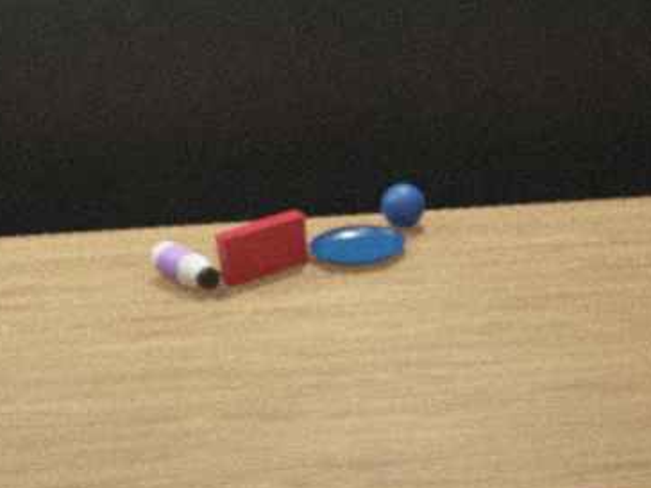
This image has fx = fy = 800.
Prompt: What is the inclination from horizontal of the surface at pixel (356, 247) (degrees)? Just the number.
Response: 0

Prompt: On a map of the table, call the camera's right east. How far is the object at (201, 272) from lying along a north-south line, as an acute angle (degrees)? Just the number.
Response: 40

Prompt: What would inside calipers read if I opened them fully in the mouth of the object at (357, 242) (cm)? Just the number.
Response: 13.8

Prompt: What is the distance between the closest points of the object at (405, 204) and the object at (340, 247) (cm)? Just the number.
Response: 1.3

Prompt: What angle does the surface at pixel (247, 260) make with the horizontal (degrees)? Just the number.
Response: 90

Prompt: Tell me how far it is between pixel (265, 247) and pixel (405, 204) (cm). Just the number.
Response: 23.3

